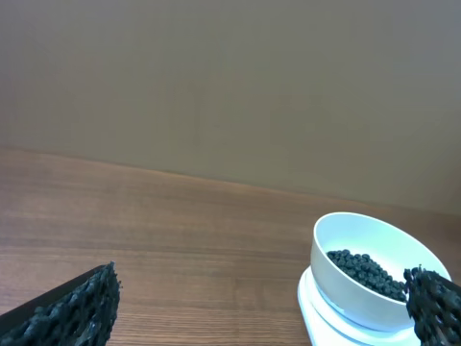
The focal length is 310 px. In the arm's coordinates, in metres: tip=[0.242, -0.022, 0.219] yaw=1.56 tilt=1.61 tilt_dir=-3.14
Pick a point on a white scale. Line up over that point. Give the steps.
White scale: at (334, 331)
Going straight down, the gripper lands: below the image
Offset right in the image ~ 0.124 m
Offset up in the image ~ 0.174 m
Image right, in the arm's axes = (cos(yaw), sin(yaw)) = (cos(1.56), sin(1.56)) = (0.011, 1.000)
Image up, in the arm's axes = (-sin(yaw), cos(yaw)) = (-1.000, 0.011)
Move = offset right * image right + offset up * image up = 0.124 * (0.011, 1.000) + 0.174 * (-1.000, 0.011) = (-0.173, 0.126) m
Goal = tip + move = (0.242, -0.022) + (-0.173, 0.126) = (0.069, 0.104) m
Length of the move = sqrt((-0.173)**2 + 0.126**2) = 0.214 m
Lined up already (within 0.02 m)? 0.214 >= 0.02, so no
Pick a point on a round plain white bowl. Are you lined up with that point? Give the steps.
Round plain white bowl: at (350, 231)
Going straight down, the gripper lands: below the image
Offset right in the image ~ 0.153 m
Offset up in the image ~ 0.302 m
Image right, in the arm's axes = (cos(yaw), sin(yaw)) = (cos(1.56), sin(1.56)) = (0.011, 1.000)
Image up, in the arm's axes = (-sin(yaw), cos(yaw)) = (-1.000, 0.011)
Move = offset right * image right + offset up * image up = 0.153 * (0.011, 1.000) + 0.302 * (-1.000, 0.011) = (-0.300, 0.156) m
Goal = tip + move = (0.242, -0.022) + (-0.300, 0.156) = (-0.058, 0.134) m
Length of the move = sqrt((-0.300)**2 + 0.156**2) = 0.338 m
Lined up (within 0.02 m)? 0.338 >= 0.02, so no
